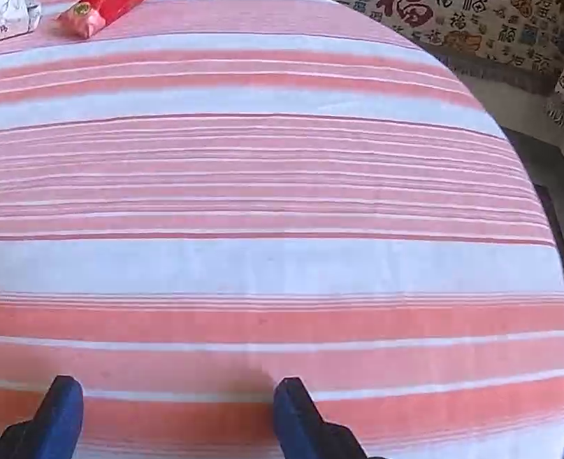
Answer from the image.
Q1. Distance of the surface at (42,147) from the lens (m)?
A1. Roughly 0.187 m from the viewpoint.

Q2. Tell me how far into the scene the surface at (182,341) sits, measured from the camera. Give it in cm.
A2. Roughly 13.3 cm from the viewpoint.

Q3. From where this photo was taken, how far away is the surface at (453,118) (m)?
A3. Its depth is about 0.243 m.

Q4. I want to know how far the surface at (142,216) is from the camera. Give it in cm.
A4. Close to 16.5 cm.

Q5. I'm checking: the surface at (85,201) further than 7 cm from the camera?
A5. Yep

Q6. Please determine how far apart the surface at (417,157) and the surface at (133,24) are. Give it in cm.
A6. Estimated: 22.5 cm.

